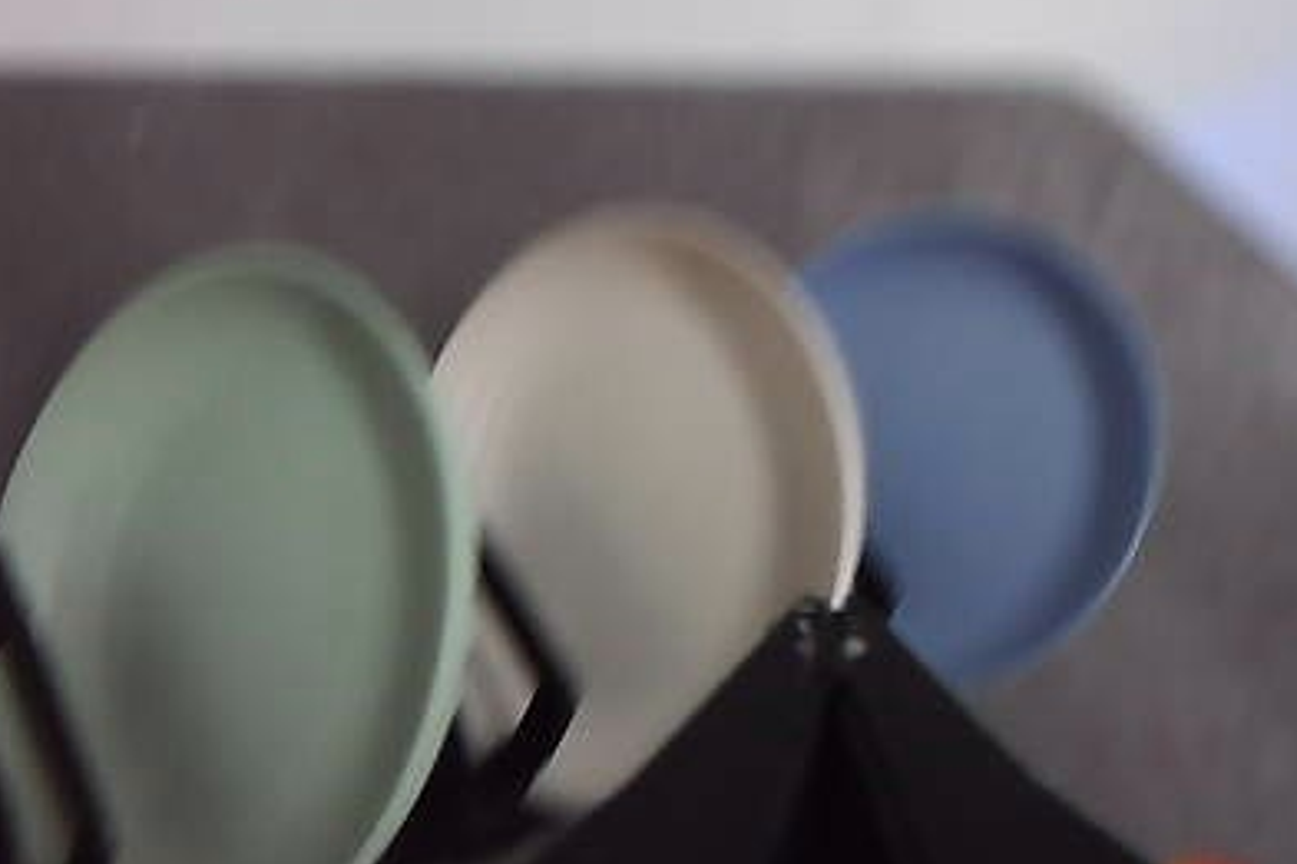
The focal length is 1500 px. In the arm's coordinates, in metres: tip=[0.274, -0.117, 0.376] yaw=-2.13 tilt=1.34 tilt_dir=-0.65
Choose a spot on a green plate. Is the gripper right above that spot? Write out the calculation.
Green plate: pixel (233, 528)
Going straight down, the gripper lands: below the image
Offset right in the image ≈ -0.094 m
Offset up in the image ≈ 0.254 m
Image right, in the arm's axes = (cos(yaw), sin(yaw)) = (cos(-2.13), sin(-2.13)) = (-0.531, -0.848)
Image up, in the arm's axes = (-sin(yaw), cos(yaw)) = (0.848, -0.531)
Move = offset right * image right + offset up * image up = -0.094 * (-0.531, -0.848) + 0.254 * (0.848, -0.531) = (0.265, -0.055) m
Goal = tip + move = (0.274, -0.117) + (0.265, -0.055) = (0.539, -0.172) m
Distance to move = sqrt(0.265^2 + (-0.055)^2) = 0.271 m
Lined up (within 0.02 m)? 0.271 >= 0.02, so no
